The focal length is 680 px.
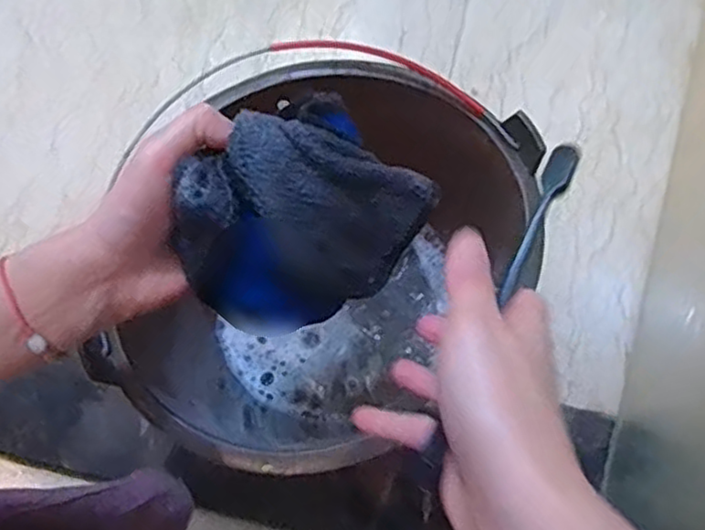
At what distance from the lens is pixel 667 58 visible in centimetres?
66.1

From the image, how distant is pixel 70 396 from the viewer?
593 millimetres

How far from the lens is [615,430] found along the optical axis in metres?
0.56

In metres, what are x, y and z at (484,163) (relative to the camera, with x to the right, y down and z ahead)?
(0.104, -0.080, 0.534)

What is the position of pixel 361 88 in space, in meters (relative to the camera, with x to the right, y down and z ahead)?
(0.006, -0.132, 0.507)

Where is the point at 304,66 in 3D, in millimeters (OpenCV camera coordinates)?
(-33, -137, 468)

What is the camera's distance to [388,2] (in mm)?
695

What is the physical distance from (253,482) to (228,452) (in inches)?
7.38

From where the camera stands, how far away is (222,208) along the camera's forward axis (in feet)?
1.06

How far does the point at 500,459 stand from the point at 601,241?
1.444 ft

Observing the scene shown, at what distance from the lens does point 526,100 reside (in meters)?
0.66

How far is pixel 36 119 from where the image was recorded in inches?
26.48

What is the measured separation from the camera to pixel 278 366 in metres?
0.57

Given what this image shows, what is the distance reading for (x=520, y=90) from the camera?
26.01 inches

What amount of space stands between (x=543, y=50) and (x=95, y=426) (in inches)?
21.53

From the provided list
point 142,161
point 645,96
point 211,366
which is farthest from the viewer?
point 645,96

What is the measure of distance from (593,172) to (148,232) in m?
0.45

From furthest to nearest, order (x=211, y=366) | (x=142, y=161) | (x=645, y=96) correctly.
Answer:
1. (x=645, y=96)
2. (x=211, y=366)
3. (x=142, y=161)

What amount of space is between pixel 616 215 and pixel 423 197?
1.104 feet

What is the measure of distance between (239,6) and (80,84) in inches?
7.02

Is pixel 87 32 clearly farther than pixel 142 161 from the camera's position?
Yes

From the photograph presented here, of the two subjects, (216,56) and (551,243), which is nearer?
(551,243)
